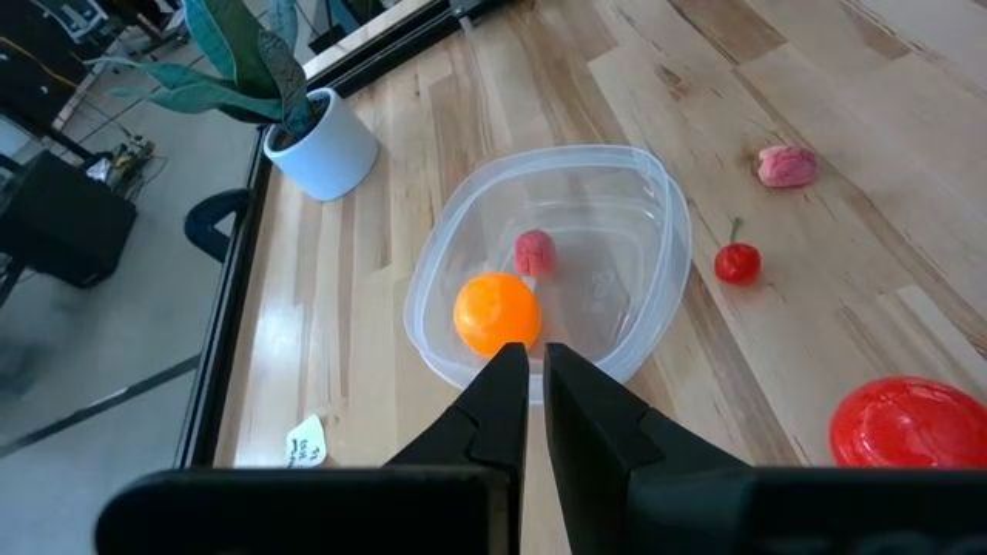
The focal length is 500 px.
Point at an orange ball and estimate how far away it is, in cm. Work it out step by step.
Location: (497, 312)
Endpoints: (453, 321), (538, 304)
Apparent size = √((538 − 453)² + (321 − 304)²) = 87 px
Actual size ≈ 5.3 cm
Distance = focal length × actual size ÷ apparent size = 500 × 5.3 ÷ 87 = 30.5 cm
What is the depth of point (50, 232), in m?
2.721
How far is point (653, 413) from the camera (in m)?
0.073
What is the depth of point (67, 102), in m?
3.579
